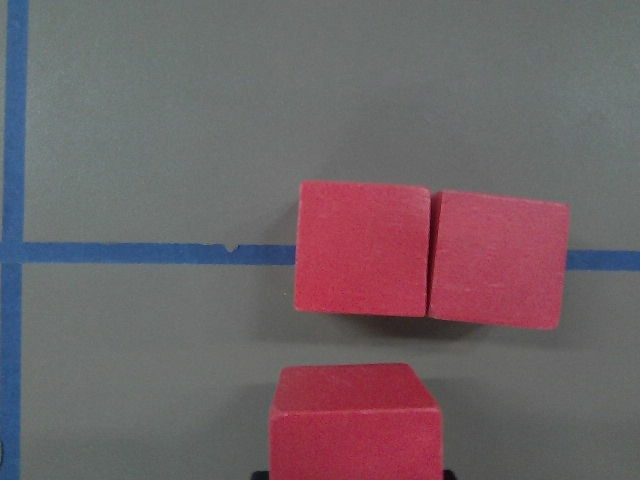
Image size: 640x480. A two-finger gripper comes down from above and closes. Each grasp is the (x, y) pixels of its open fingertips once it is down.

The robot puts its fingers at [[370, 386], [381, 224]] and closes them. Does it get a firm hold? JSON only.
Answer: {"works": false, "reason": "finger_hits_object"}

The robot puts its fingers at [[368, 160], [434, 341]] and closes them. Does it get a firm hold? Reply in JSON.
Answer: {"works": true}

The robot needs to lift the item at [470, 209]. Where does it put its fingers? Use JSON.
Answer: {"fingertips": [[408, 333], [420, 172]]}

